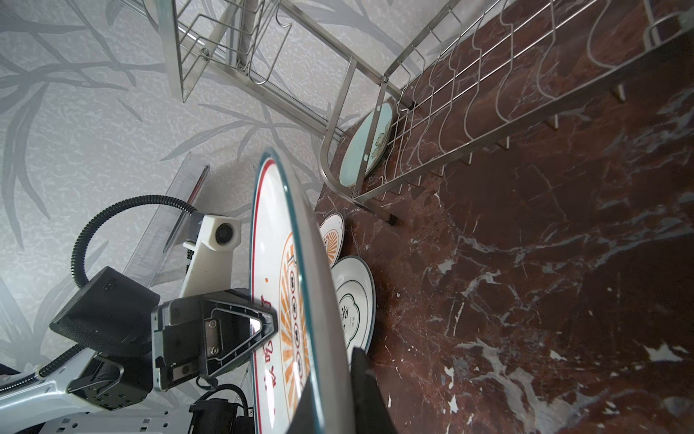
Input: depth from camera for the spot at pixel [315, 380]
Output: About 6.3 centimeters.
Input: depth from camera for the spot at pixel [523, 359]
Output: About 19.0 centimeters.
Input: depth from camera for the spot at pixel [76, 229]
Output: About 61.4 centimeters.
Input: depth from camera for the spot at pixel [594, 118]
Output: About 20.9 centimeters.
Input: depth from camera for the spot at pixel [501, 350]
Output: About 20.4 centimeters.
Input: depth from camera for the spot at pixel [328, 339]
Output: About 6.4 centimeters.
